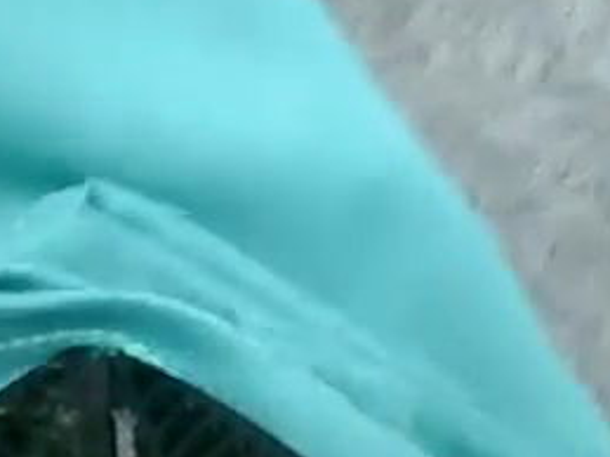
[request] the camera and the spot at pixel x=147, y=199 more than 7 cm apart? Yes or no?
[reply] yes
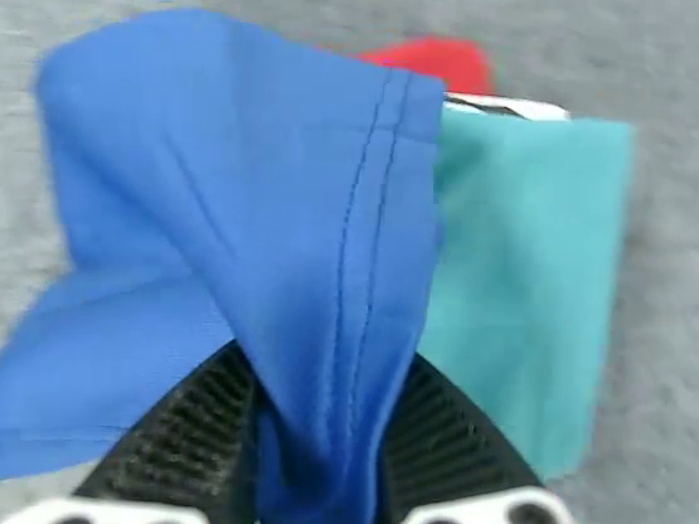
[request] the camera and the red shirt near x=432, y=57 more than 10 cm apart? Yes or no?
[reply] yes
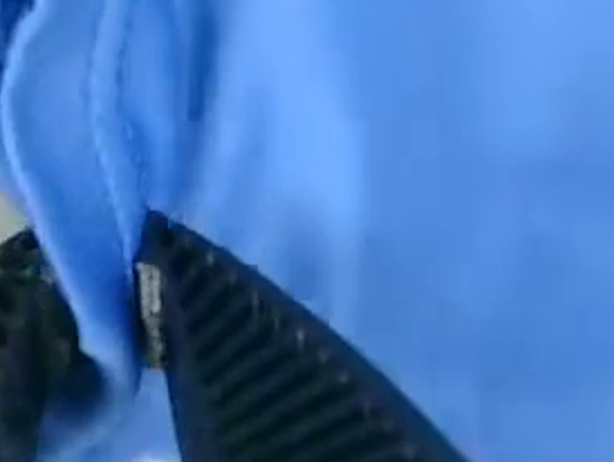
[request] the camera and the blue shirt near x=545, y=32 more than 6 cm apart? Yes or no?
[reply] yes
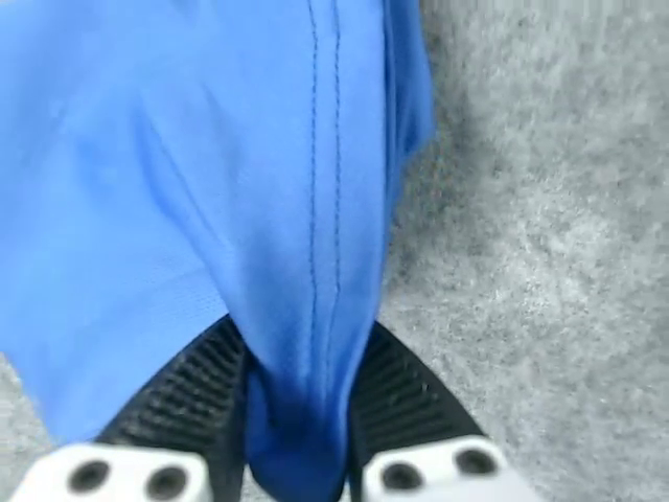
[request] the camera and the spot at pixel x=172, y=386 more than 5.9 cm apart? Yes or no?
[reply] yes
